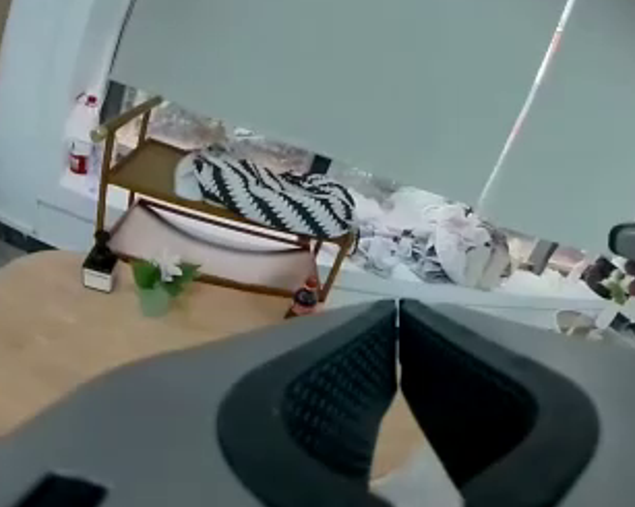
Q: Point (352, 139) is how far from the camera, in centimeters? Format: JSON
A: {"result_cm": 121}
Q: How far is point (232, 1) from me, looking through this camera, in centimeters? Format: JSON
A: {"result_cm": 89}
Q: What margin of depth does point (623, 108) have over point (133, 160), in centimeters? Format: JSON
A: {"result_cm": 36}
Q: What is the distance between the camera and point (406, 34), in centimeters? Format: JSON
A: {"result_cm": 97}
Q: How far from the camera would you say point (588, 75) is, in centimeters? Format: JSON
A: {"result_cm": 106}
